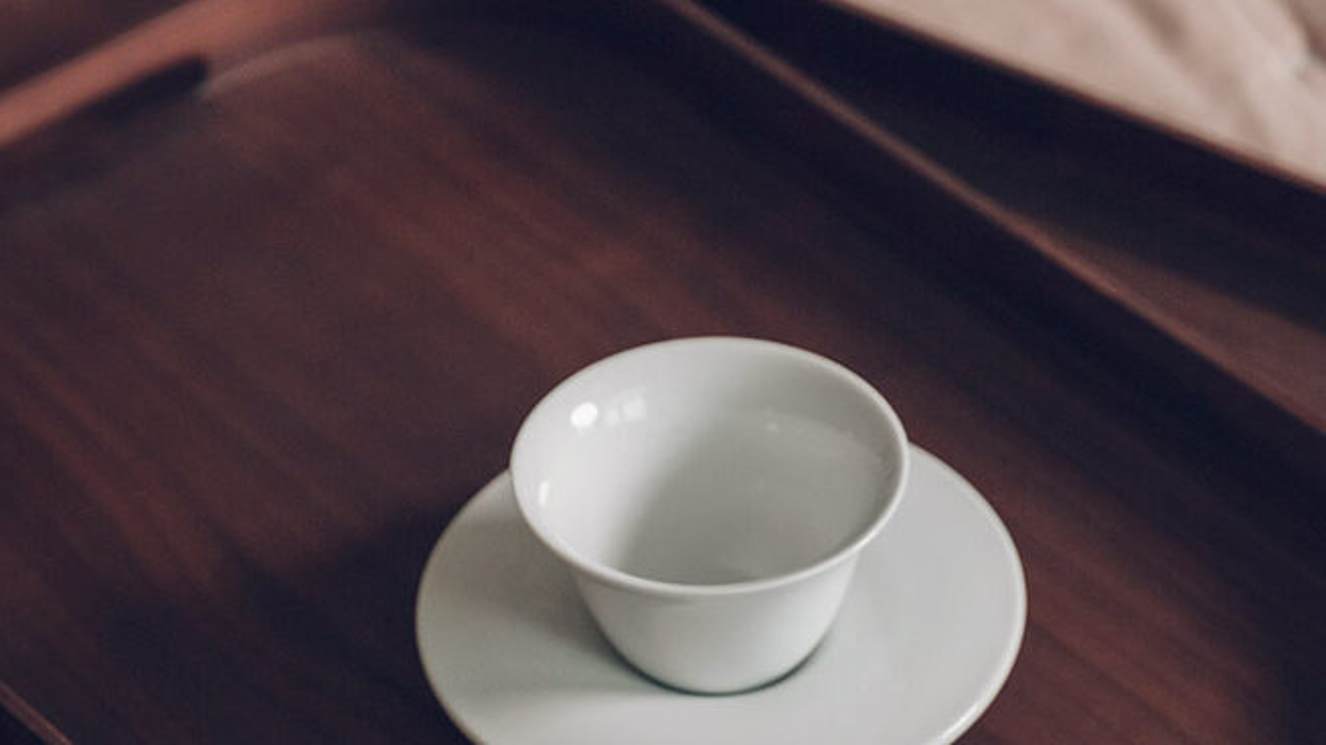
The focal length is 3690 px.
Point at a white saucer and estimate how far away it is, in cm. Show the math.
Position in the image: (731, 741)
Endpoints: (434, 687), (1017, 650)
Apparent size = sqrt((1017 - 434)^2 + (687 - 650)^2) = 584 px
Actual size ≈ 12.7 cm
Depth = focal length * actual size / apparent size = 3690 * 12.7 / 584 = 80.2 cm
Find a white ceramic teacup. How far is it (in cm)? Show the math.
Position in the image: (709, 499)
Endpoints: (515, 494), (899, 503)
Apparent size = sqrt((899 - 515)^2 + (503 - 494)^2) = 384 px
Actual size ≈ 8.6 cm
Depth = focal length * actual size / apparent size = 3690 * 8.6 / 384 = 82.6 cm
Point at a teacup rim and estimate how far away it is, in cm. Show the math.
Position in the image: (731, 586)
Endpoints: (517, 497), (905, 452)
Apparent size = sqrt((905 - 517)^2 + (497 - 452)^2) = 391 px
Actual size ≈ 8.3 cm
Depth = focal length * actual size / apparent size = 3690 * 8.3 / 391 = 78.3 cm
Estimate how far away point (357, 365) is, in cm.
91.1
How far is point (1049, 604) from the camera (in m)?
0.852
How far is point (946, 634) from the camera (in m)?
0.811
